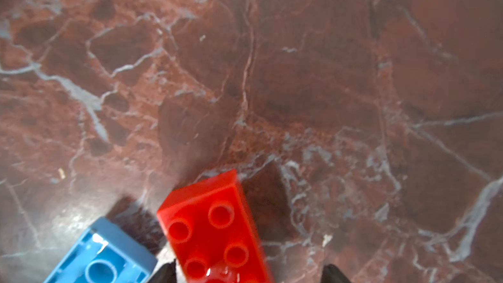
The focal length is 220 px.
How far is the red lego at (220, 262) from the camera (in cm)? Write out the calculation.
Real size ≈ 3.0 cm
Opposite edges: (184, 275), (261, 248)
Size in pixels = √((261 − 184)² + (275 − 248)²) = 82 px
Distance = focal length × real size / size in pixels = 220 × 3.0 / 82 = 8.0 cm
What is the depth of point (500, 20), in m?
0.09
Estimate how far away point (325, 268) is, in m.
0.09
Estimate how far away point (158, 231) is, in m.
0.10
